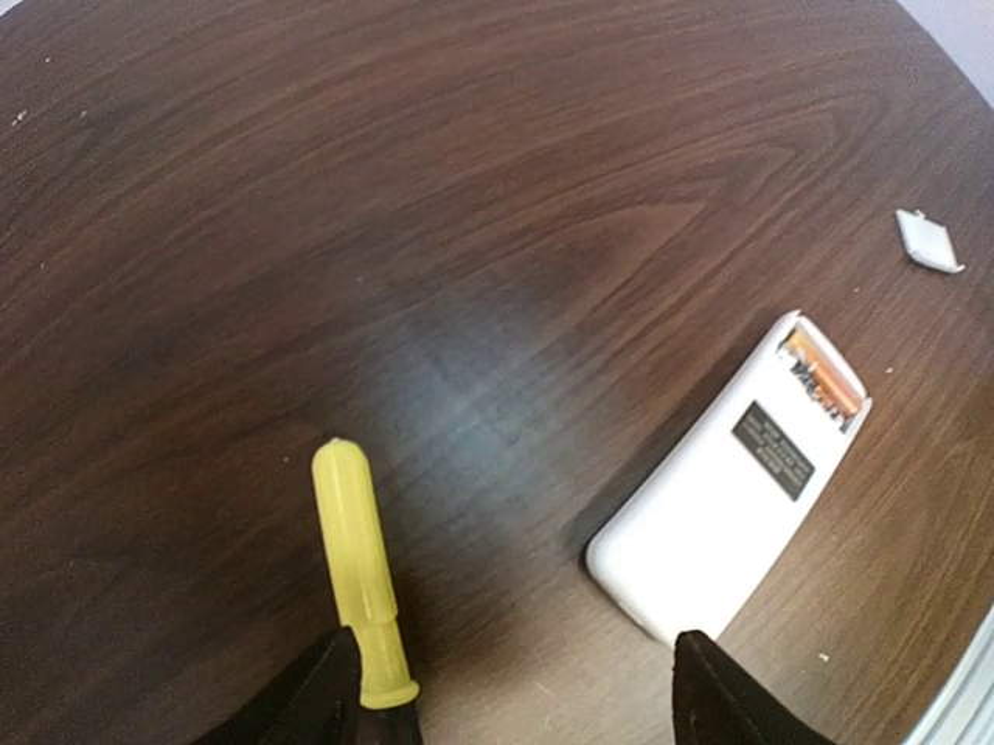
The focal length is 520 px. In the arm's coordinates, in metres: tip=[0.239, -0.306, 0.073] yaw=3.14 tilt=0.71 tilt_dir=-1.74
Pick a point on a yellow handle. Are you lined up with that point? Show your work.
Yellow handle: at (344, 481)
Spot straight below the gripper: (486, 610)
Error right in the picture: about -0.044 m
Error up in the picture: about 0.038 m
Picture right, in the arm's axes = (cos(yaw), sin(yaw)) = (cos(3.14), sin(3.14)) = (-1.000, 0.002)
Picture up, in the arm's axes = (-sin(yaw), cos(yaw)) = (-0.002, -1.000)
Move = error right * picture right + error up * picture up = -0.044 * (-1.000, 0.002) + 0.038 * (-0.002, -1.000) = (0.044, -0.038) m
New position = tip + move = (0.239, -0.306) + (0.044, -0.038) = (0.283, -0.344) m
Distance to move = sqrt(0.044^2 + (-0.038)^2) = 0.058 m
Lined up (within 0.02 m)? 0.058 >= 0.02, so no
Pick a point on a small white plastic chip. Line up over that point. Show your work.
Small white plastic chip: at (926, 239)
Spot straight below the gripper: (486, 610)
Error right in the picture: about 0.255 m
Error up in the picture: about 0.173 m
Picture right, in the arm's axes = (cos(yaw), sin(yaw)) = (cos(3.14), sin(3.14)) = (-1.000, 0.002)
Picture up, in the arm's axes = (-sin(yaw), cos(yaw)) = (-0.002, -1.000)
Move = error right * picture right + error up * picture up = 0.255 * (-1.000, 0.002) + 0.173 * (-0.002, -1.000) = (-0.255, -0.172) m
New position = tip + move = (0.239, -0.306) + (-0.255, -0.172) = (-0.016, -0.478) m
Distance to move = sqrt((-0.255)^2 + (-0.172)^2) = 0.308 m
Lined up before moving (within 0.02 m)? 0.308 >= 0.02, so no
